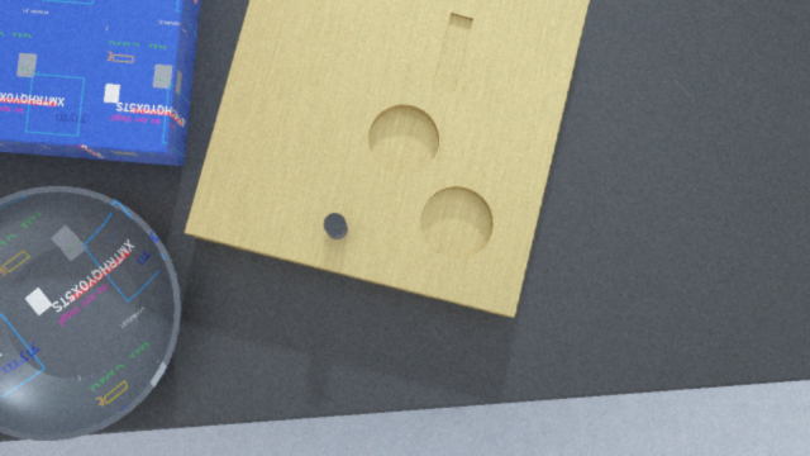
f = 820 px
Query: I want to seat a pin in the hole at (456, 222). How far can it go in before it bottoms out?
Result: 10 millimeters
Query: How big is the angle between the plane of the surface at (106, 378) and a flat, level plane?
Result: 29°
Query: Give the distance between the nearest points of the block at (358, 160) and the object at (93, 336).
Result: 12 millimeters
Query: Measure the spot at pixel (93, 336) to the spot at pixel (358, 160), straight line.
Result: 173 millimeters
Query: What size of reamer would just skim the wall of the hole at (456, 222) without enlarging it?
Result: 39 millimeters
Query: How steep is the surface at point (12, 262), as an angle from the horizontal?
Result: 30°
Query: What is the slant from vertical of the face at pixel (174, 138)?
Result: 1°
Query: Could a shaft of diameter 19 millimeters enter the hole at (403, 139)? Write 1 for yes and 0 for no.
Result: 1
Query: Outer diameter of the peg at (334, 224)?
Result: 11 millimeters
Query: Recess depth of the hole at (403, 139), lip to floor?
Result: 9 millimeters
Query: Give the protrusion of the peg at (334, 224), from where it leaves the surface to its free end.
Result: 25 millimeters
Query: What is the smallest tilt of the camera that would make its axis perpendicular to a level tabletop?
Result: 6°
